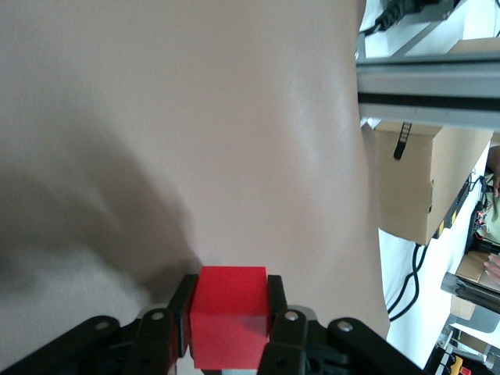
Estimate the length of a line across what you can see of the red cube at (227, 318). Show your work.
True size ≈ 3.4 cm
Edges: (189, 318), (269, 318)
Size in the image = 269 - 189 = 80 px
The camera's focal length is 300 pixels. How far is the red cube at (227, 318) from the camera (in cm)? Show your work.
Depth = focal length × true size / size in the image = 300 × 3.4 / 80 = 12.8 cm
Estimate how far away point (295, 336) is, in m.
0.104
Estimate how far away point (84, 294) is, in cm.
15.4
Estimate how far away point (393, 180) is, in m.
0.374
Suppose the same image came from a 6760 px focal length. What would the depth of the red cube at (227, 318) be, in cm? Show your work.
Depth = focal length × true size / size in the image = 6760 × 3.4 / 80 = 287.3 cm
